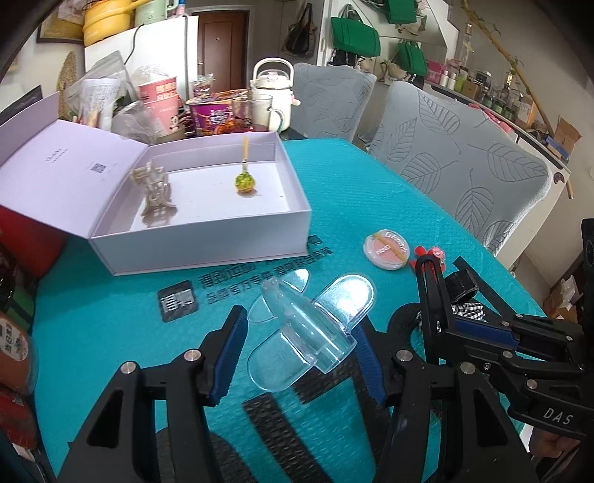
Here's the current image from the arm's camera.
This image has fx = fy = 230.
For this image, is the camera closer to the stick at pixel (x=244, y=182) or not, when compared with the teal table mat at pixel (x=371, y=193)?
(A) Yes
(B) No
Answer:
(A)
Is pixel (x=153, y=376) at less than 2.8 centimetres from the camera?
(A) Yes
(B) No
Answer:
(B)
Pick the farther one: the beige figurine at pixel (x=156, y=196) or the open white box at pixel (x=208, y=238).
(A) the beige figurine
(B) the open white box
Answer:
(A)
Tell me the distance from the viewpoint to the white kettle at pixel (x=271, y=88).
(A) 83 centimetres
(B) 42 centimetres
Answer:
(B)
What's the range from the camera to pixel (x=407, y=158)?
(A) 27 centimetres
(B) 46 centimetres
Answer:
(B)
